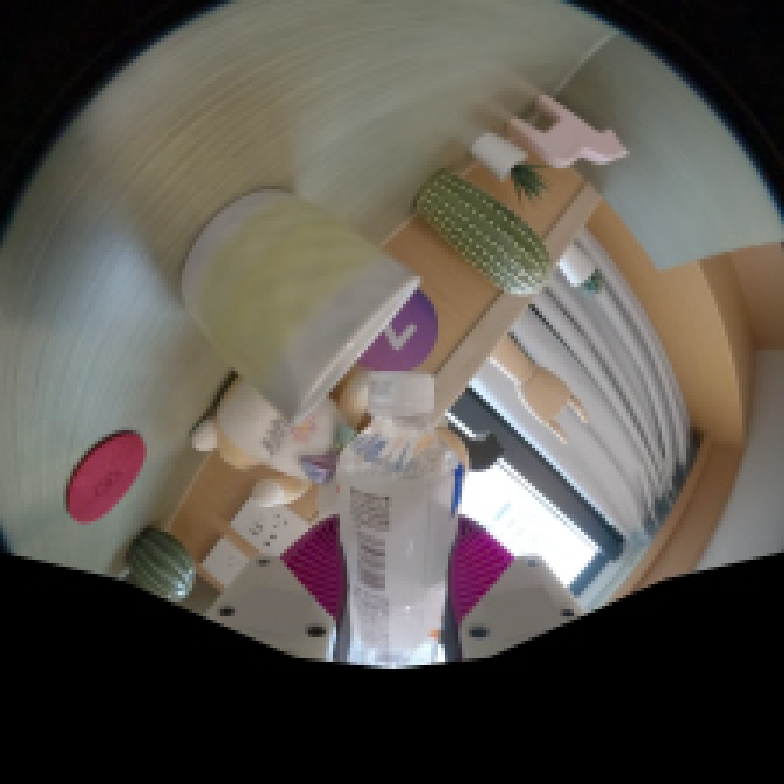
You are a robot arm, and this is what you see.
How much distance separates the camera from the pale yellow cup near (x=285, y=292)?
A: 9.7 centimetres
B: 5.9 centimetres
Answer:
A
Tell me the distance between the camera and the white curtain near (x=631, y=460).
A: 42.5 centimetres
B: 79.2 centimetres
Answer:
B
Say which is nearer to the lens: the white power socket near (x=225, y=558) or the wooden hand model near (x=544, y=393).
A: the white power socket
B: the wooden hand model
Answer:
A
